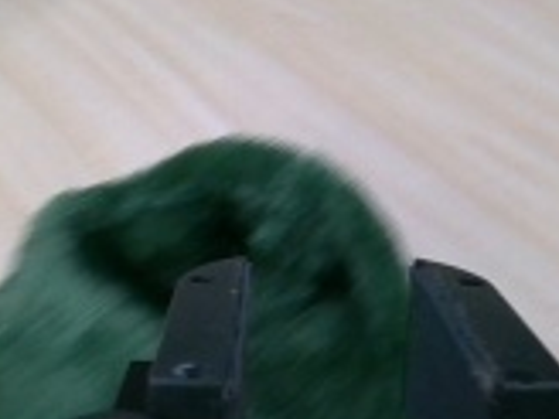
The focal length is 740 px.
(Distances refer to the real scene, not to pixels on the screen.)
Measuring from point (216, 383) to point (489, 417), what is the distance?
0.089ft

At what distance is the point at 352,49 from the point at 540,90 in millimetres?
72

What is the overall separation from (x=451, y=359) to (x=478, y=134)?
0.192 m

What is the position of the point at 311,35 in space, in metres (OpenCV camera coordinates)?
(0.013, -0.069, 0.302)

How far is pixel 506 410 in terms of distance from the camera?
7.2 cm

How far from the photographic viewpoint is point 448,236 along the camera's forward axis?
0.781 ft

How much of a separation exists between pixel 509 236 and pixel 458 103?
0.200 feet

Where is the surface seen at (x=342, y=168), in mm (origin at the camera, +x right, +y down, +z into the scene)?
(21, -14, 258)

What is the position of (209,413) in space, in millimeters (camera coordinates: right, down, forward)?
(-7, 21, 73)

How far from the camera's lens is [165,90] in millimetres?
287

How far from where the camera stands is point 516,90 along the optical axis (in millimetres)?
278

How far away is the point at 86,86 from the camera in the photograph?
290 millimetres

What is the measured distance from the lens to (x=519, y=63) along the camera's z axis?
11.30 inches

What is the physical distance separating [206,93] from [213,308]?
0.666 feet

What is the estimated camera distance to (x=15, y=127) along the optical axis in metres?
0.278

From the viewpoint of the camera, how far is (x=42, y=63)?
301mm

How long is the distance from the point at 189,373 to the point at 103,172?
0.642ft

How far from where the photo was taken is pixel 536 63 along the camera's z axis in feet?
0.940
